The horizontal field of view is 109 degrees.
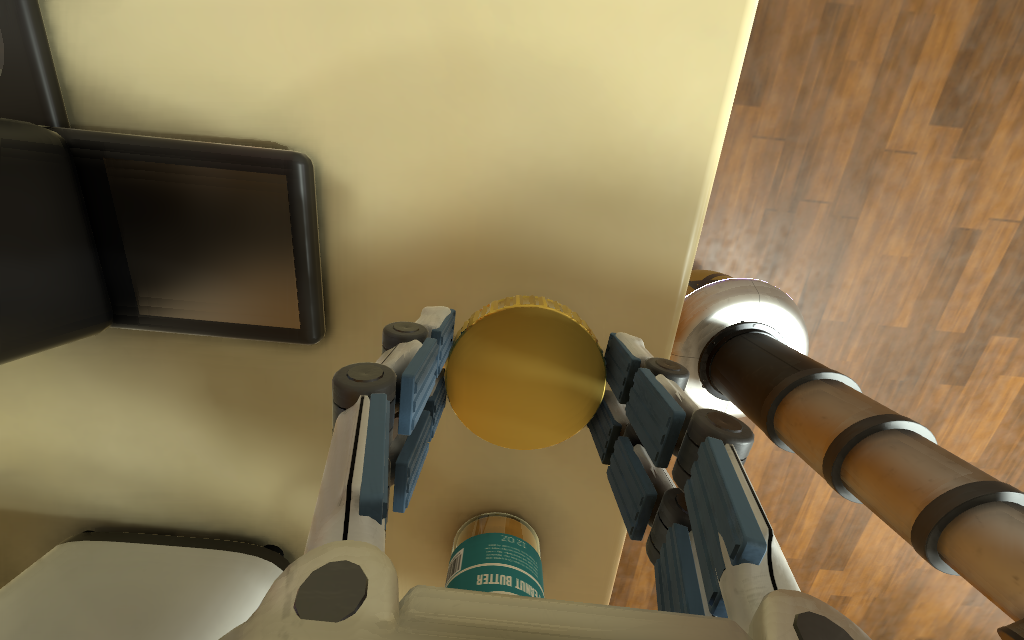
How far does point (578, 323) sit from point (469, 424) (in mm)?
64

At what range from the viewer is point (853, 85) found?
3.313 ft

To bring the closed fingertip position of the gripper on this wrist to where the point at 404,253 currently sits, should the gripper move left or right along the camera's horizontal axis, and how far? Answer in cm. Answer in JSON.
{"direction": "left", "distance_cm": 8.2}

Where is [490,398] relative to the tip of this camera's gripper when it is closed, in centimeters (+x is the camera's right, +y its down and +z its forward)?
(-1.5, 0.5, 0.9)

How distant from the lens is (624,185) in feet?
0.797

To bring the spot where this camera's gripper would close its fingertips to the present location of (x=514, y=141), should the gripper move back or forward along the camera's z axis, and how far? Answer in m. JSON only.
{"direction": "forward", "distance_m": 0.089}

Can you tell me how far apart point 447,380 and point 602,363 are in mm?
64

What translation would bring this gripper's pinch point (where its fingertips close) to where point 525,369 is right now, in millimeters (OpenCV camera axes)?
(0, -8, 4)

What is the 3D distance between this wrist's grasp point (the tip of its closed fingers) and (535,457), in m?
0.188

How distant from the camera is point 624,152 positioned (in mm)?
237

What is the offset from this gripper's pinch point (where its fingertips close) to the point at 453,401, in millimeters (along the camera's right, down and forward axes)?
(-30, 7, 9)

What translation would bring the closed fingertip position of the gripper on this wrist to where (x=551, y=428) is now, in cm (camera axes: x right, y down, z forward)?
(1.2, 1.9, 1.3)

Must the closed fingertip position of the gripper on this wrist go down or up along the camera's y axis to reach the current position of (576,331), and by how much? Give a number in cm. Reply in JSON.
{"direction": "up", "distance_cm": 2.3}

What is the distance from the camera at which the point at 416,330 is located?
0.122m

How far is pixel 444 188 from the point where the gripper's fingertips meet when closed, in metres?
0.160

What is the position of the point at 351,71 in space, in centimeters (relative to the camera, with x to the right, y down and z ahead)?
(-9.8, -15.2, 22.4)

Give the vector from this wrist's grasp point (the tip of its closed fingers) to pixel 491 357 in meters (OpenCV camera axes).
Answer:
(-0.014, -0.013, 0.002)

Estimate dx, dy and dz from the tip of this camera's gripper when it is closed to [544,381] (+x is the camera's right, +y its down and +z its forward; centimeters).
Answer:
(0.8, -0.2, 0.6)

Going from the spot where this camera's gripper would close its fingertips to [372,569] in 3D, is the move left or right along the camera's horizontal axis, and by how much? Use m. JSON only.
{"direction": "left", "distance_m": 0.023}

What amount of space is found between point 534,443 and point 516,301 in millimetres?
65
